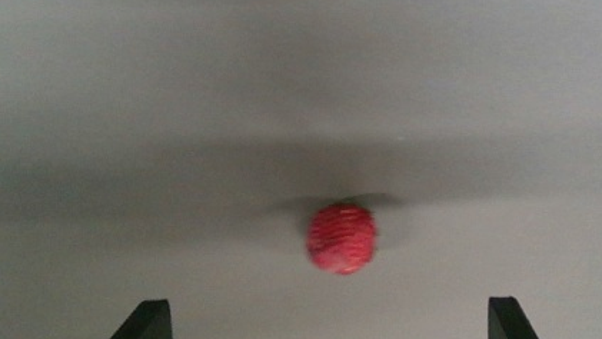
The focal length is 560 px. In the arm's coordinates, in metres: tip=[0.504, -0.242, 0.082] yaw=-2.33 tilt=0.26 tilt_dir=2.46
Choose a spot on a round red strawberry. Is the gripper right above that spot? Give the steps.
Round red strawberry: pixel (341, 238)
Where the gripper would land: (336, 168)
Offset right in the image: about 0.002 m
Offset up in the image: about -0.019 m
Image right, in the arm's axes = (cos(yaw), sin(yaw)) = (cos(-2.33), sin(-2.33)) = (-0.688, -0.725)
Image up, in the arm's axes = (-sin(yaw), cos(yaw)) = (0.725, -0.688)
Move = offset right * image right + offset up * image up = 0.002 * (-0.688, -0.725) + (-0.019) * (0.725, -0.688) = (-0.015, 0.012) m
Target = tip + move = (0.504, -0.242) + (-0.015, 0.012) = (0.489, -0.230) m
Distance to move = sqrt((-0.015)^2 + 0.012^2) = 0.019 m
Lined up (within 0.02 m)? 0.019 < 0.02, so yes
